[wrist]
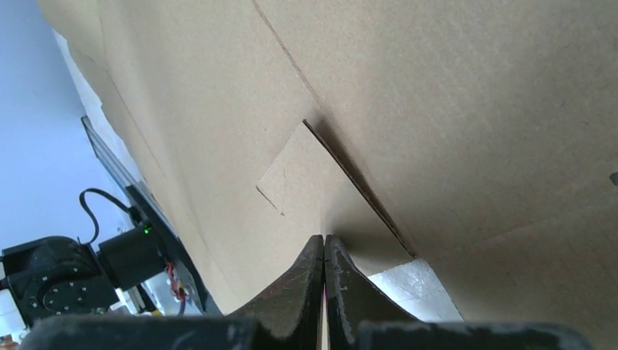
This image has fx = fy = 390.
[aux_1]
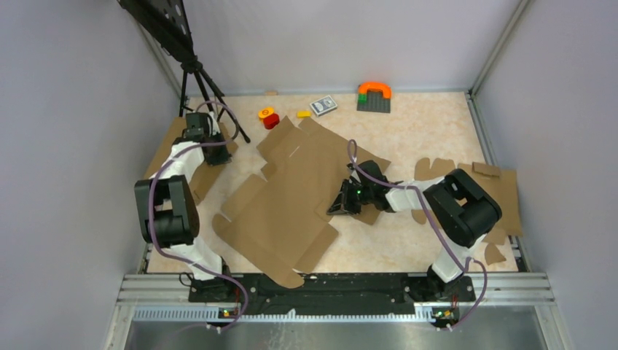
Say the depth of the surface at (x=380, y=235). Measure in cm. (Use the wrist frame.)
Approximately 12.5 cm.

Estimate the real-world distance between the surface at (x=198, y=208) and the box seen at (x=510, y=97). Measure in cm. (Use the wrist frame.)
roughly 26.7 cm

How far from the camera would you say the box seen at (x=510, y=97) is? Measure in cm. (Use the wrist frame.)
Its depth is about 7.6 cm.

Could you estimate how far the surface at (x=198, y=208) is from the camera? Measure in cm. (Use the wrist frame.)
30.7 cm or so.

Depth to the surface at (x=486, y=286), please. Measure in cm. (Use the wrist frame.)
Depth: 9.9 cm.

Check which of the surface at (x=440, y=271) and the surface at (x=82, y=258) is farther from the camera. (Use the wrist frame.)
That would be the surface at (x=82, y=258).

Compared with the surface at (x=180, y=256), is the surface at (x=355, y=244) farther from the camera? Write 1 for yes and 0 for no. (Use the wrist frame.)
0

